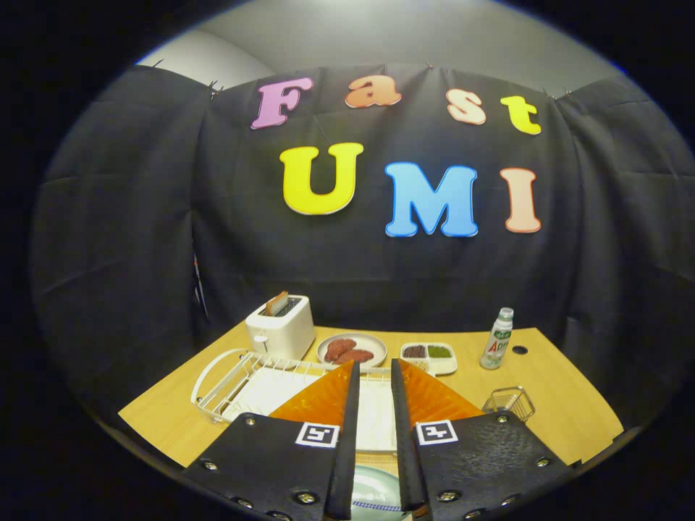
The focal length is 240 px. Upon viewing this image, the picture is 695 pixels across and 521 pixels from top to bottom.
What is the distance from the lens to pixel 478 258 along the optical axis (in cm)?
80.3

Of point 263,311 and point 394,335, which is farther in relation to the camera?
point 394,335

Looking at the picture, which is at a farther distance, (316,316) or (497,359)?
(316,316)

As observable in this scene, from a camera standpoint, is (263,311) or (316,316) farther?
(316,316)

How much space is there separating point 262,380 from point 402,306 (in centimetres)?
57.7

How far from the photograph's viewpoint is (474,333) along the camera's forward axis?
0.673 meters

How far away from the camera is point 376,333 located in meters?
0.763

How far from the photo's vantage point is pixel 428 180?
0.794m

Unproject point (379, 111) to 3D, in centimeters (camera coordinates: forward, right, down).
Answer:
(77.6, 10.5, -70.0)

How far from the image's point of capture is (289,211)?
85.3 centimetres

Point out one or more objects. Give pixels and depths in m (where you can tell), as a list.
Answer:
- wooden table (559, 376): 0.349 m
- white wire dish rack (237, 380)
- pale plate (371, 492)
- small wire basket (510, 401)
- plastic bottle (498, 339): 0.453 m
- white toaster (281, 327): 0.513 m

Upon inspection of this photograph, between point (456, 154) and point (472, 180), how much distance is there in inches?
5.34

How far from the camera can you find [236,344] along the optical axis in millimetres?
674

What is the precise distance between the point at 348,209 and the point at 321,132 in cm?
39.0

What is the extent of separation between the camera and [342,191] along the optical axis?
2.724 feet

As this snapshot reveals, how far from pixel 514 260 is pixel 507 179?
38.8 centimetres

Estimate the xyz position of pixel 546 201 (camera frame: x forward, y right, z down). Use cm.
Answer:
(71.9, 83.2, -30.8)

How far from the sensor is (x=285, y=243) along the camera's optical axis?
0.865 metres
